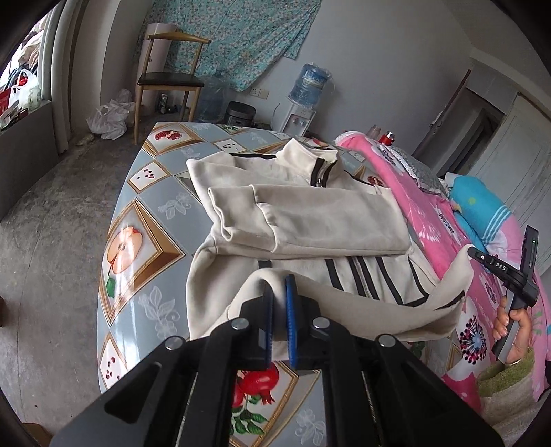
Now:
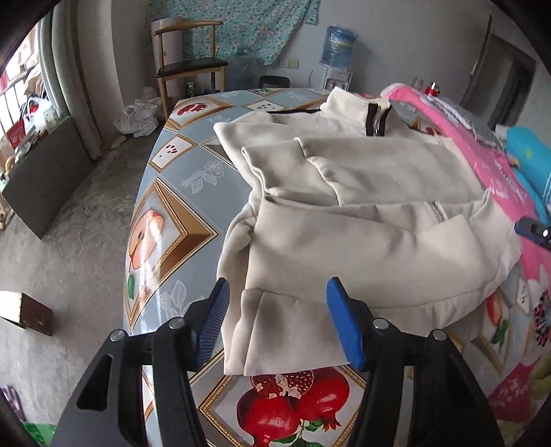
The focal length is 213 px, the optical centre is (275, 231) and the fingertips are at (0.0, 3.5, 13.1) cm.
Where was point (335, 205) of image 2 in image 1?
[272, 245]
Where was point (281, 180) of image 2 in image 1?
[236, 220]
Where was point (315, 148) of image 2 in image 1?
[264, 195]
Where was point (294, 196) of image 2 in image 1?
[244, 234]
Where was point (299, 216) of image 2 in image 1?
[246, 252]
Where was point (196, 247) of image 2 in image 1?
[169, 263]
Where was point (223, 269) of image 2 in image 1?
[191, 282]
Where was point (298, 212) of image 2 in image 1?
[246, 249]
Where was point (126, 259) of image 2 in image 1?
[103, 263]
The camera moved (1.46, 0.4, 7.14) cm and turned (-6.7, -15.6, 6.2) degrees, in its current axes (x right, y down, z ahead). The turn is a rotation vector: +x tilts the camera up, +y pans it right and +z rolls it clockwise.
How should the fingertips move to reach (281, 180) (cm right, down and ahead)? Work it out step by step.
Same point in image 1: (236, 220)
Lens distortion: too large to triangulate
Depth ≈ 20.5 cm
Right of the camera ≈ 0.6 cm
Down from the camera ≈ -5.1 cm
Offset = (right, down, depth) - fingertips = (0.6, -5.1, 20.5) - (0.0, 3.5, 13.1) = (0.6, -8.6, 7.4) cm
Between the fingers? no
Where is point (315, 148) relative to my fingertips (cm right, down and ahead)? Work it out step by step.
Same point in image 1: (264, 195)
Lens distortion: too large to triangulate
Depth ≈ 24.3 cm
Right of the camera ≈ 5.0 cm
Down from the camera ≈ -10.2 cm
Offset = (right, down, depth) - fingertips = (5.0, -10.2, 24.3) - (0.0, 3.5, 13.1) = (5.0, -13.7, 11.2) cm
Between the fingers? no
